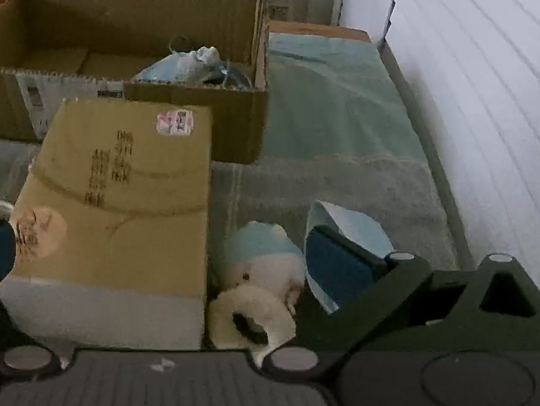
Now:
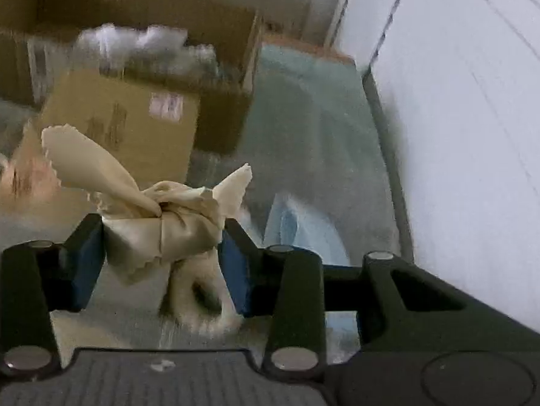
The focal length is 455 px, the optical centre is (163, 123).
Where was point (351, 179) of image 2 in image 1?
[387, 165]
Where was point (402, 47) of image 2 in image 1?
[415, 12]
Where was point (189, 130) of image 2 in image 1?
[204, 144]
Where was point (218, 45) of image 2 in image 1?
[222, 44]
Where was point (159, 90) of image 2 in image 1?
[165, 107]
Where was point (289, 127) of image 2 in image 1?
[311, 119]
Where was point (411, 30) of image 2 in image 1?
out of view
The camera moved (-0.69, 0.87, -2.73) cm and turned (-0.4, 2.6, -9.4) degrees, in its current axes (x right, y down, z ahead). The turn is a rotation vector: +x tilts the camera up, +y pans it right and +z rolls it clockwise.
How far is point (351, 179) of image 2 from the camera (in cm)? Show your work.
In image 1: (387, 165)
Lens distortion: too large to triangulate
Estimated depth: about 33.6 cm
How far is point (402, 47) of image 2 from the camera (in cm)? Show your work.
In image 1: (415, 12)
Lens distortion: too large to triangulate
Estimated depth: about 43.6 cm
